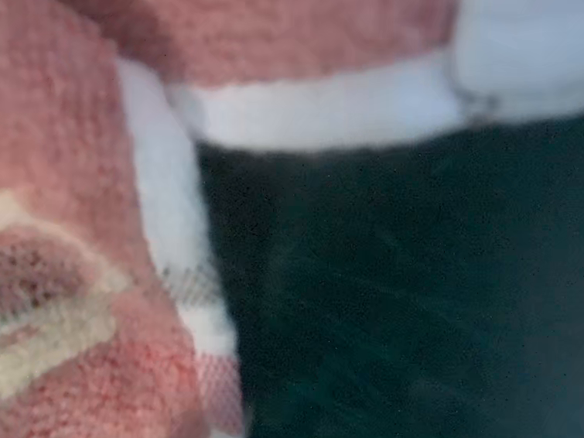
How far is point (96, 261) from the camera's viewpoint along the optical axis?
2.84 inches

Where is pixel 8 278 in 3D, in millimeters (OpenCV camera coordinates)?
(-41, 8, 69)

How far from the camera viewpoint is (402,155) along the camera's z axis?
71mm

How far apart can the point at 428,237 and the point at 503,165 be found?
0.01 metres

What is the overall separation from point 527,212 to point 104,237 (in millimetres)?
56

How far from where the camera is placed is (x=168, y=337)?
8.2 cm

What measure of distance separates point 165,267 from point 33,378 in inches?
1.12

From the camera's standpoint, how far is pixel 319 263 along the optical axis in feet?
0.26

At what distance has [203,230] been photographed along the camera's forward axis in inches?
2.99

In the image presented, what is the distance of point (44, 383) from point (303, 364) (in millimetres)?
42

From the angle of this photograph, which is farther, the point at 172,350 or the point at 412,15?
the point at 172,350

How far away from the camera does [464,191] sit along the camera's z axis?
0.07 m

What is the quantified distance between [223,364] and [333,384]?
18 millimetres

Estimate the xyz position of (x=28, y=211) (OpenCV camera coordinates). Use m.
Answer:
(-0.035, -0.001, 0.063)

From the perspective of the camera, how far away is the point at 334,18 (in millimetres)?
55

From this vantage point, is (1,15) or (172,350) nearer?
(1,15)

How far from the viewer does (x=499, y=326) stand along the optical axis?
0.08 meters

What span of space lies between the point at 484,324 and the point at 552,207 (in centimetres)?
1.8

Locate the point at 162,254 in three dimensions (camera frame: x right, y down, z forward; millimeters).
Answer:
(-19, 5, 74)

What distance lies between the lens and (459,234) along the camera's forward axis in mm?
77

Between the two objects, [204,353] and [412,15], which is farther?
[204,353]
